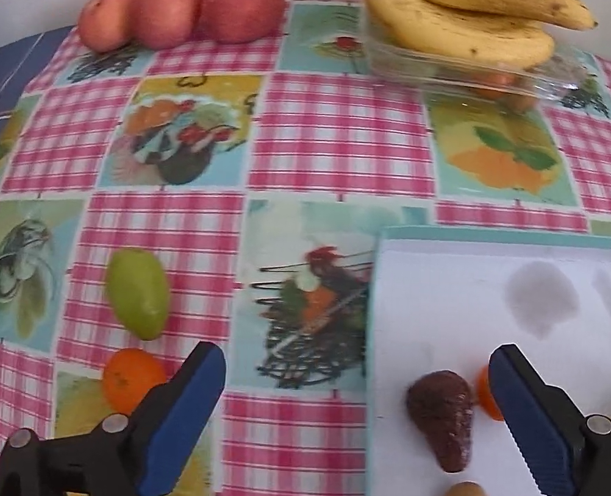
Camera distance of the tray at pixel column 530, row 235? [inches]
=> Looks like 7.7in.
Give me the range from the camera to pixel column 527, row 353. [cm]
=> 19.0cm.
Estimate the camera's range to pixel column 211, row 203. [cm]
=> Estimated at 24.0cm.
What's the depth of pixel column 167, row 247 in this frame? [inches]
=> Close to 9.1in.
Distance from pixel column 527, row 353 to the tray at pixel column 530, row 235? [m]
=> Roughly 0.072m.
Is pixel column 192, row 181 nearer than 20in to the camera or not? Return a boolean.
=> true
